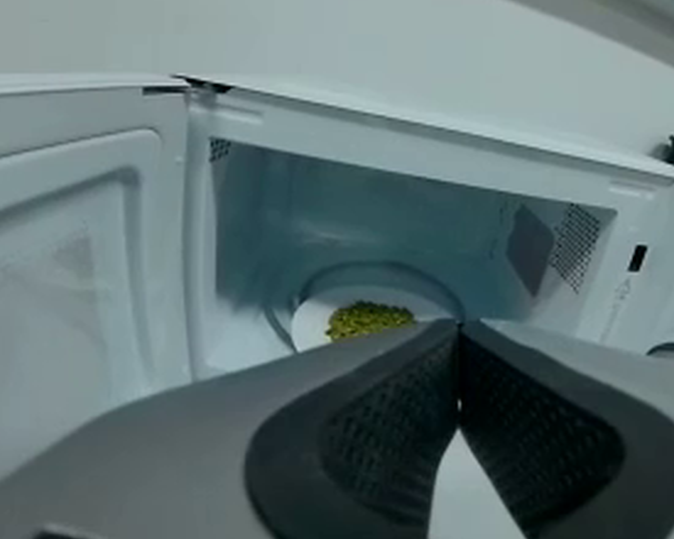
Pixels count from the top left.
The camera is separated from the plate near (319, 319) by 34.5 cm.
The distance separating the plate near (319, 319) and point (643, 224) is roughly 27.4 cm.
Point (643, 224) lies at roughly 20.5 cm from the camera.
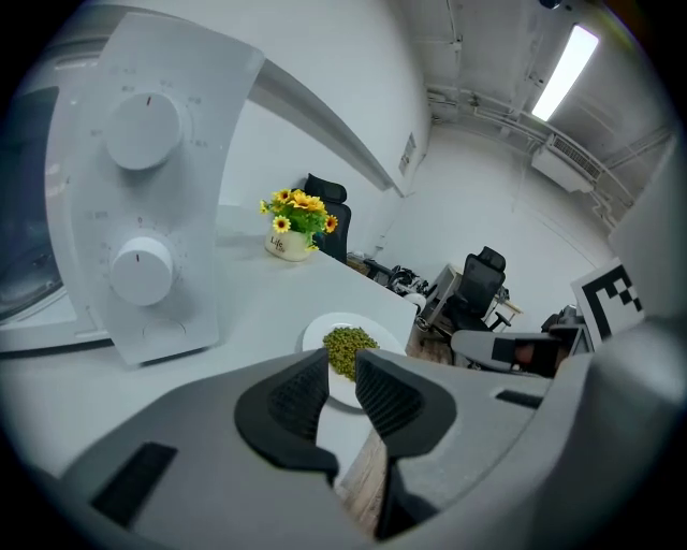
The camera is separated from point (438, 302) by 207.7 cm.
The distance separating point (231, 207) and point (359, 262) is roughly 154.7 cm.
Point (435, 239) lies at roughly 246.7 cm from the camera.
